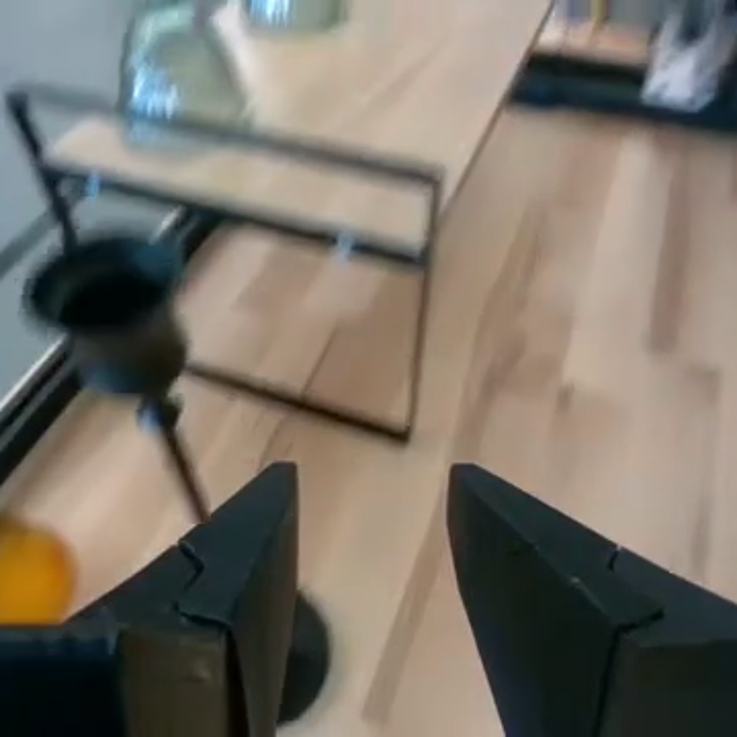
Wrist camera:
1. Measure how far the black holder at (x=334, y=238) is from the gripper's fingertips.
18.6 cm in a straight line.
